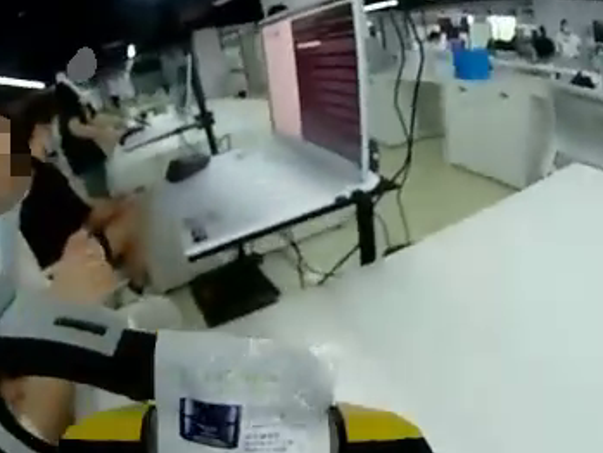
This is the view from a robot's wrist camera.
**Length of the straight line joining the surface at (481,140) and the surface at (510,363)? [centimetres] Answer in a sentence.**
Measured point to point, the surface at (481,140) and the surface at (510,363) are 252.8 cm apart.

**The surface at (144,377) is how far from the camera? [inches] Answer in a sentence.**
From the lens, the surface at (144,377) is about 5.2 in away.

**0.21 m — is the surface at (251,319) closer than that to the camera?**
no

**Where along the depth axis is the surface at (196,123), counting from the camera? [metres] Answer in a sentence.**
The camera is separated from the surface at (196,123) by 1.322 m.

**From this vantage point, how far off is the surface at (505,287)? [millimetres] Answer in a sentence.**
From the lens, the surface at (505,287) is about 437 mm away.

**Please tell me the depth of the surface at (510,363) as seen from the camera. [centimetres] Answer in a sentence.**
In camera coordinates, the surface at (510,363) has a depth of 32.6 cm.

